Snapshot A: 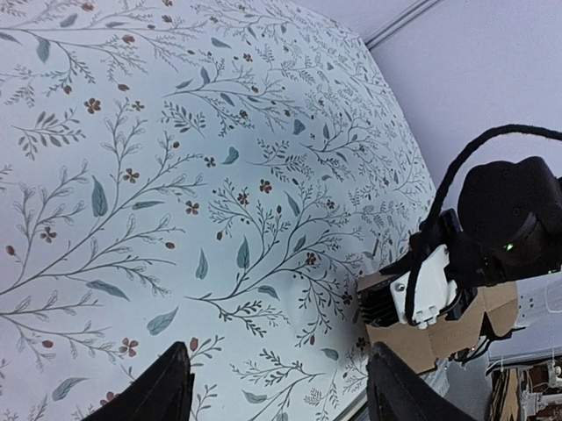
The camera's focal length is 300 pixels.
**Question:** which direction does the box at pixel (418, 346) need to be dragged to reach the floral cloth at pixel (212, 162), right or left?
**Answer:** Left.

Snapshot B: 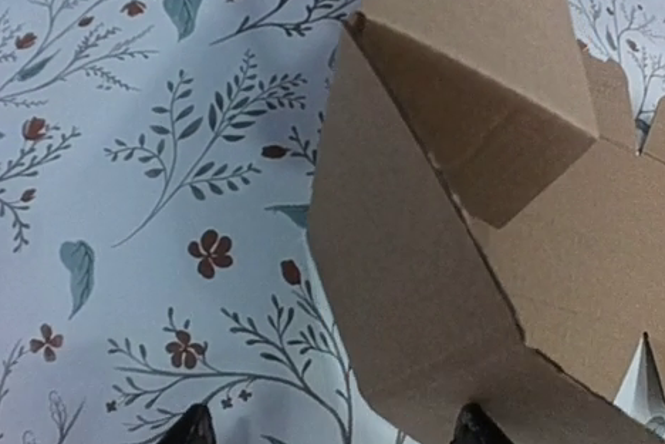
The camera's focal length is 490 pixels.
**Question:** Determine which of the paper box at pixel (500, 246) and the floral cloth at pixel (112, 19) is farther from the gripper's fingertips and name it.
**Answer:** The floral cloth.

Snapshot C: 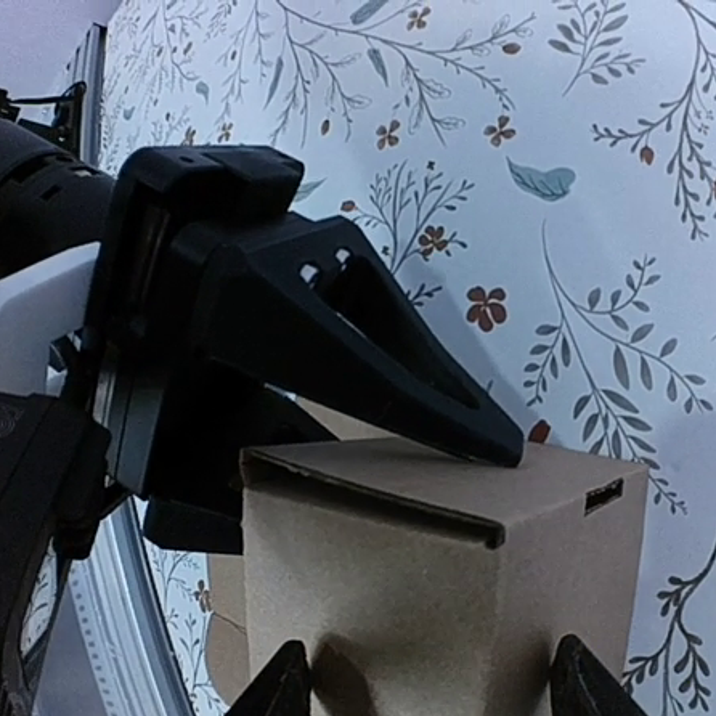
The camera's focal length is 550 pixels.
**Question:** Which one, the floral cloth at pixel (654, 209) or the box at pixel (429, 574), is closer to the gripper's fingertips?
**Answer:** The box.

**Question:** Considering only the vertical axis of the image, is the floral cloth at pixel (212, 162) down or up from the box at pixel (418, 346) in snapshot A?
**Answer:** Up.

